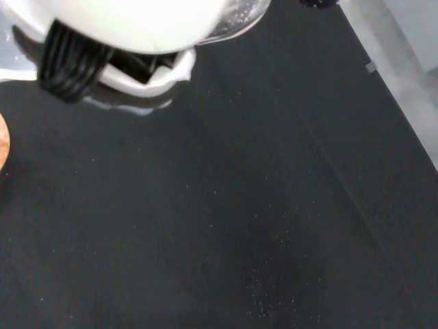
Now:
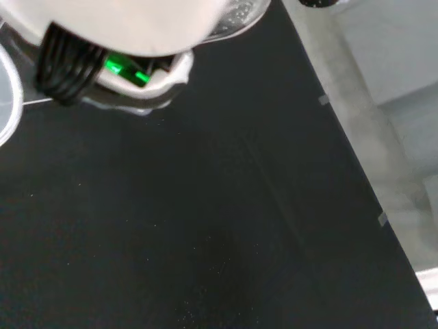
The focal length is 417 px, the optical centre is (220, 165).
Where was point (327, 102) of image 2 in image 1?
[374, 69]
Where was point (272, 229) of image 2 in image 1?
[332, 198]
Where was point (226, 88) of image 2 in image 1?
[272, 55]
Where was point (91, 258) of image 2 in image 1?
[155, 224]
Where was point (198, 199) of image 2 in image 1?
[254, 166]
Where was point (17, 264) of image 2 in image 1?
[84, 229]
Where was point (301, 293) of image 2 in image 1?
[368, 263]
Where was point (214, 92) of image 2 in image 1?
[260, 60]
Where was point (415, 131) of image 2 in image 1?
out of view
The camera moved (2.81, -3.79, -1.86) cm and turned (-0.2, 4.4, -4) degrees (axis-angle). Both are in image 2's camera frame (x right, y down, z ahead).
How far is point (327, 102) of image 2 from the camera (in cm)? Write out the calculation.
In image 1: (374, 69)
Lens distortion: small
With the camera's turn undone = (374, 69) rotated by (0.2, -4.4, 4) degrees = (345, 80)
Shift in y = 80 − 102 = -22 px
Pixels from centre = 80 − 165 = -85 px
Depth = (focal length × move down − pixels from centre × move ahead) / shift = (417 × (-3.79) − (-85) × (-1.86)) / (-22) = (-1580.43 − 158.1) / (-22) = -1738.53 / (-22) = 79.0 cm
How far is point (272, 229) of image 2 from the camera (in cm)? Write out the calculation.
In image 1: (332, 198)
Lens distortion: small
With the camera's turn undone = (332, 198) rotated by (0.2, -4.4, 4) degrees = (296, 202)
Shift in y = 202 − 229 = -27 px
Pixels from centre = 202 − 165 = 37 px
Depth = (focal length × move down − pixels from centre × move ahead) / shift = (417 × (-3.79) − 37 × (-1.86)) / (-27) = (-1580.43 − (-68.82)) / (-27) = -1511.61 / (-27) = 56.0 cm
